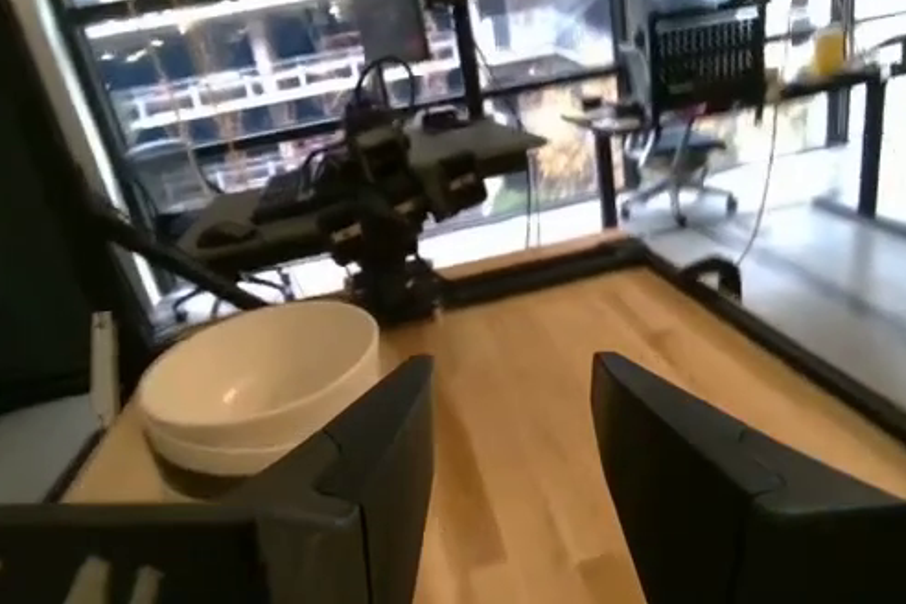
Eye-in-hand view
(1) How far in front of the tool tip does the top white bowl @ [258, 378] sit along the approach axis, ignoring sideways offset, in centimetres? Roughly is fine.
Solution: 28 centimetres
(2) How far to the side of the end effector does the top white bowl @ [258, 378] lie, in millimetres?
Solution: 160 millimetres left
